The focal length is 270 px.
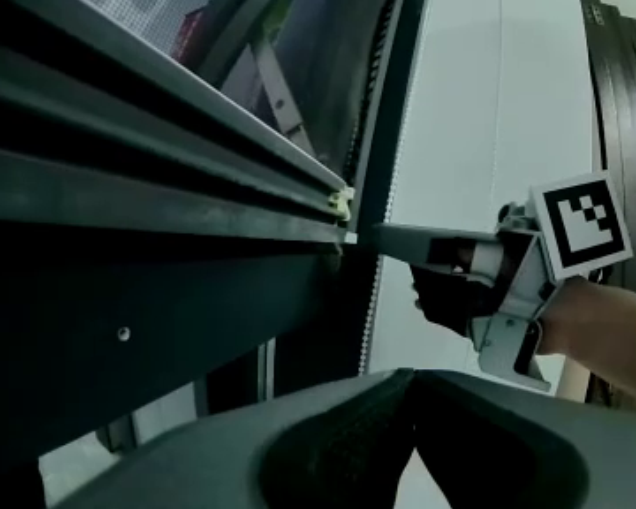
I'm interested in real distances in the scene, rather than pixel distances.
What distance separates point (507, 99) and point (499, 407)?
1.128 feet

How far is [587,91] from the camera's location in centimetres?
18.7

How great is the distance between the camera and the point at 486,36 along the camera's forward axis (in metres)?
0.243

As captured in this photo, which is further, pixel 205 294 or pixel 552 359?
pixel 552 359

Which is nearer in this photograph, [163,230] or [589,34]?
[163,230]

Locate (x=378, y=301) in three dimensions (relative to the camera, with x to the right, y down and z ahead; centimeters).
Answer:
(6.9, 5.6, 30.4)

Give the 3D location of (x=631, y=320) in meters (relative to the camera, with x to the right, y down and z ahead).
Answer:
(0.203, 0.050, 0.094)

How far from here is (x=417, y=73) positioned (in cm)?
28.4

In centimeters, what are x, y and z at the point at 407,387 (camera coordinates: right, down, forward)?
(3.2, 5.2, 9.3)

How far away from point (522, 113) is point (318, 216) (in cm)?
27.5

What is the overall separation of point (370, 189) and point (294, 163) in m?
0.136

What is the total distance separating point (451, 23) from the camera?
263 mm

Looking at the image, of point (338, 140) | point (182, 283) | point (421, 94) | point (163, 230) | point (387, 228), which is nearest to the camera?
point (163, 230)

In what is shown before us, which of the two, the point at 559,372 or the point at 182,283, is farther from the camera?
the point at 559,372

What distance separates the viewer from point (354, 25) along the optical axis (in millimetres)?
222

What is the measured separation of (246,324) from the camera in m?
0.161

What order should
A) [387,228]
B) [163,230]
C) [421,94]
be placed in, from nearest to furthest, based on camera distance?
[163,230] → [387,228] → [421,94]

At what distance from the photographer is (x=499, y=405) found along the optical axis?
0.059 meters

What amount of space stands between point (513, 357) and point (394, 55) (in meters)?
0.347

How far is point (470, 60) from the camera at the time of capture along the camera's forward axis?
254mm

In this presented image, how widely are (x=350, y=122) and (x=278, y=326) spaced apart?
0.641ft

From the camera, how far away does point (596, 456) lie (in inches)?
1.01

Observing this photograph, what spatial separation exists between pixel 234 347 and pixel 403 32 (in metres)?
0.375
